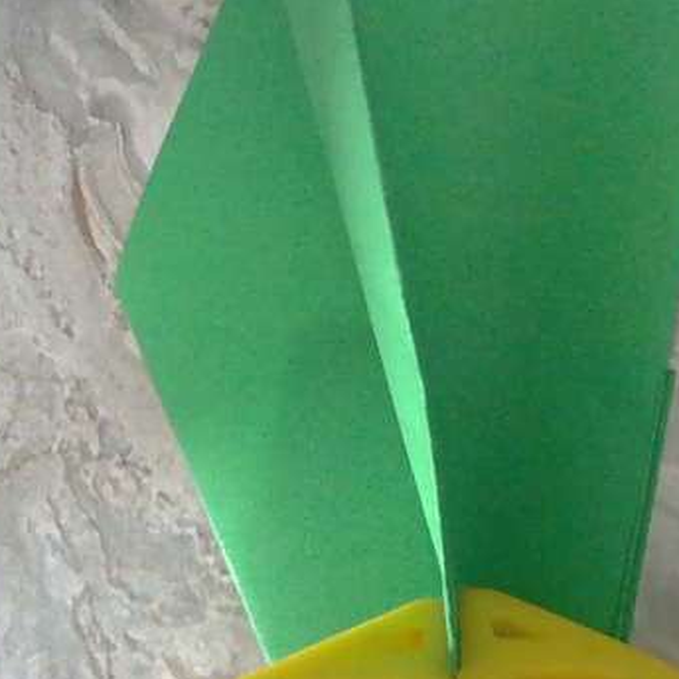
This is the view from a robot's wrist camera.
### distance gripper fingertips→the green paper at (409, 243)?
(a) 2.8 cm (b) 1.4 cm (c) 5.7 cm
c

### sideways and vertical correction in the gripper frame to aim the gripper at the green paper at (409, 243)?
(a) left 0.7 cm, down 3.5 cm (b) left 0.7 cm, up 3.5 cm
b

